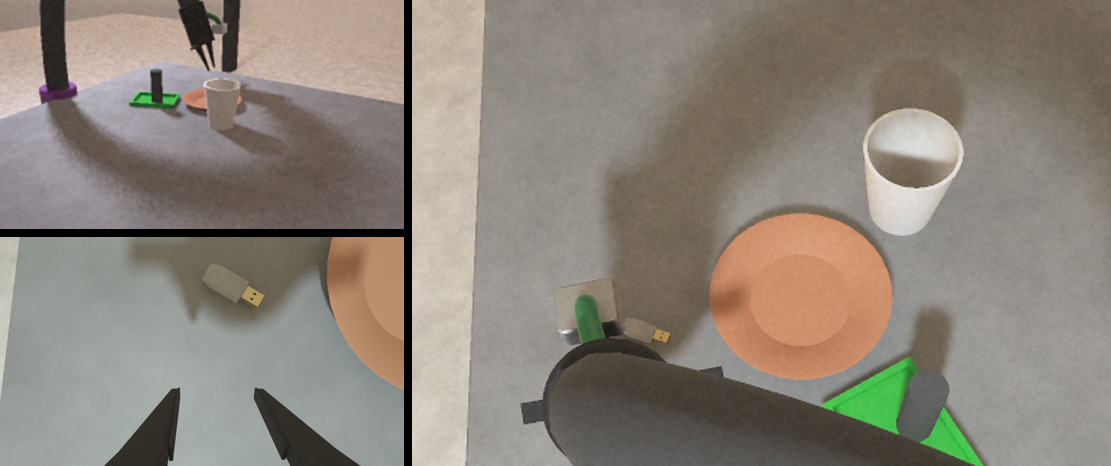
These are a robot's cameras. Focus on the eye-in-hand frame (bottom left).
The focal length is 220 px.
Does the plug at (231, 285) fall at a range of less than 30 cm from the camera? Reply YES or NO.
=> YES
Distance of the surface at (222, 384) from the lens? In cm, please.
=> The depth is 13.9 cm.
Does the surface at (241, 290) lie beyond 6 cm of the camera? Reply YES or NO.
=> YES
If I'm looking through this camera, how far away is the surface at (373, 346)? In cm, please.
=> Looks like 12.9 cm.
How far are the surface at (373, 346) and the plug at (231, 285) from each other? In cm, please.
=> About 9.1 cm apart.
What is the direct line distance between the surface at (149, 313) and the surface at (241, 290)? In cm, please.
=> Approximately 5.9 cm.
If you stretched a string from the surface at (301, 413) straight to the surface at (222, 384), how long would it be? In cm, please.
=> Around 5.3 cm, point to point.
